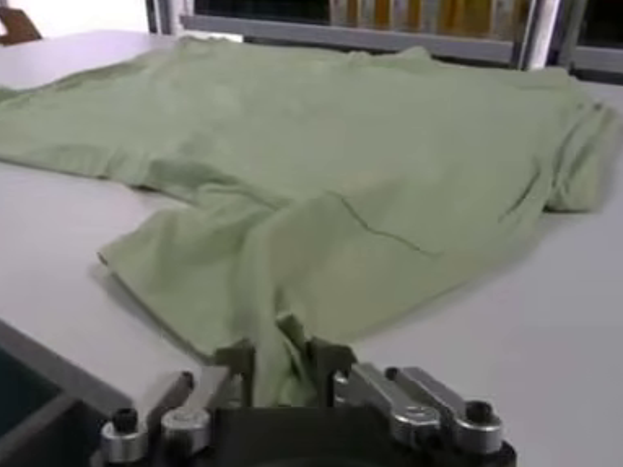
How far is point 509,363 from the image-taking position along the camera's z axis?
9.11 inches

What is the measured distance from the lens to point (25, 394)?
1.170m

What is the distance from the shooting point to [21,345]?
239 millimetres

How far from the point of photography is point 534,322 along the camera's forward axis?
0.254 metres

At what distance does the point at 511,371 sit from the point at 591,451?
0.135ft

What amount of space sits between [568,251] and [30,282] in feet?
0.956

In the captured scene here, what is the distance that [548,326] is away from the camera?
25.3 centimetres

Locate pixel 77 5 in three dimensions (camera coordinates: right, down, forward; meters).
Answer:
(-1.121, -1.087, 2.466)

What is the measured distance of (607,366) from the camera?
0.230 meters

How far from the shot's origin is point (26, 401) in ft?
3.795

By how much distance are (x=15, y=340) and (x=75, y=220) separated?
0.314 feet

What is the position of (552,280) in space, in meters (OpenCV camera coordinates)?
(0.123, 0.024, 0.284)

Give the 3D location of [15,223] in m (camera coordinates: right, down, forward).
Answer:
(-0.180, -0.006, 0.310)

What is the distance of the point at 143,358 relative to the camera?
0.223 metres

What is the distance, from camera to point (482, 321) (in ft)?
0.836
